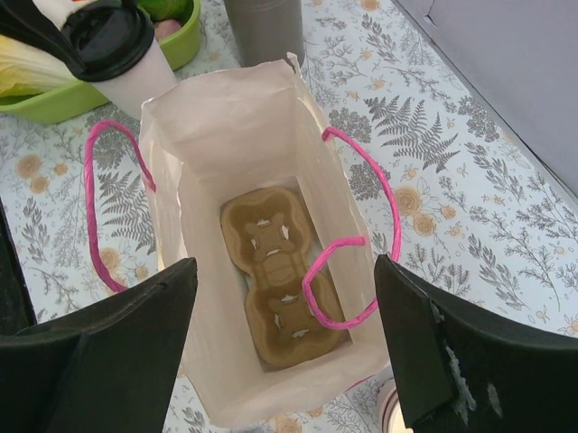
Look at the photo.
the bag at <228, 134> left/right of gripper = left
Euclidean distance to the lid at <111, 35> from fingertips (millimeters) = 299
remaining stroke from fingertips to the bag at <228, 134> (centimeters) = 17.8
